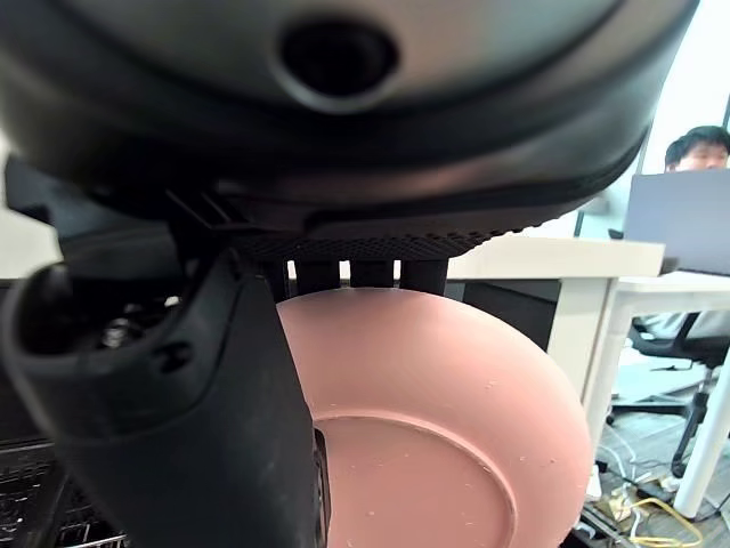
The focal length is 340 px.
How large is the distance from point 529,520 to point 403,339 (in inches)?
2.99

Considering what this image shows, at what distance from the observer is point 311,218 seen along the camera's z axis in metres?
0.060

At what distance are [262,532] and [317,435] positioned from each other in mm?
36

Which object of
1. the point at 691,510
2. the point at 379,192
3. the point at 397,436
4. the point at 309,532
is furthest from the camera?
the point at 691,510

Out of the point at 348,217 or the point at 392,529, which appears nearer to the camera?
the point at 348,217

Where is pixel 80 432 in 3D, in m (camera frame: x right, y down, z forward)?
(-0.040, 0.021, 0.049)

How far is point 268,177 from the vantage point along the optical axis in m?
0.053

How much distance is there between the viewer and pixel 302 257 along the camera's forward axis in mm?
85

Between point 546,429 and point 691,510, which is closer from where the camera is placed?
point 546,429

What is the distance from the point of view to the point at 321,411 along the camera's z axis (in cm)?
10.1

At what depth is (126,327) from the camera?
53 millimetres

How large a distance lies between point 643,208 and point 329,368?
1.276 m

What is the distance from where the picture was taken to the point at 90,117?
45 millimetres

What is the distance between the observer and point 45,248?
194mm

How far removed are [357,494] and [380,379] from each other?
47mm

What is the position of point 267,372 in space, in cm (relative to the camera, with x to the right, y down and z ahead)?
(-1.8, 1.6, 6.6)

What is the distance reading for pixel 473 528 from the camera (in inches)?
4.68

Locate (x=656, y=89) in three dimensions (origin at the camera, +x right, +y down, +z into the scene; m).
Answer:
(0.044, -0.030, 0.052)

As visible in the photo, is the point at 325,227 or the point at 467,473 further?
the point at 467,473

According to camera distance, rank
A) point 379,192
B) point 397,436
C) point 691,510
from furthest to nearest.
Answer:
point 691,510, point 397,436, point 379,192

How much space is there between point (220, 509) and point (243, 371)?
0.025 meters

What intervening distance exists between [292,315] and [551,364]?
0.090 metres

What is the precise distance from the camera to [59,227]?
0.053 m
